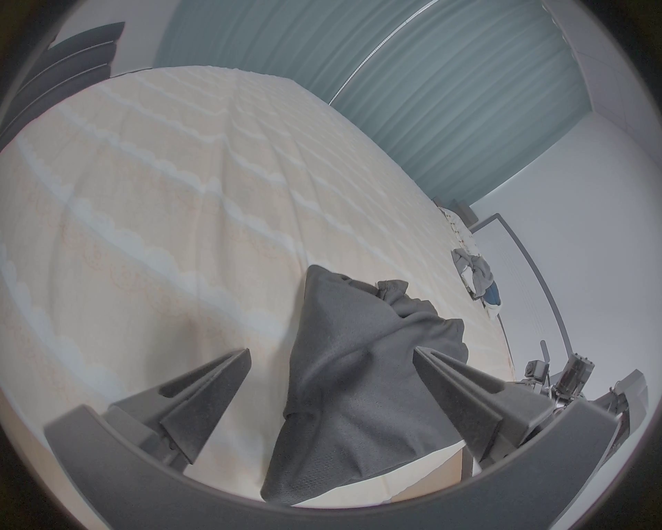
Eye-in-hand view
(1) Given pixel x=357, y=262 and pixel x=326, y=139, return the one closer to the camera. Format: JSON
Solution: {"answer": "pixel x=357, y=262"}
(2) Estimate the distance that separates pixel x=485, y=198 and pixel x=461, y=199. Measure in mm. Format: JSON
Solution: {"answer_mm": 278}
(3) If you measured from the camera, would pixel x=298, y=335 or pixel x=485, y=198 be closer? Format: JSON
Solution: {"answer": "pixel x=298, y=335"}
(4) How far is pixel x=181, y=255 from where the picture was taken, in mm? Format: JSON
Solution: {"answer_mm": 97}
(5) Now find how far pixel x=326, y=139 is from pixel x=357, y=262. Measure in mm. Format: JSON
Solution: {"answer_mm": 365}
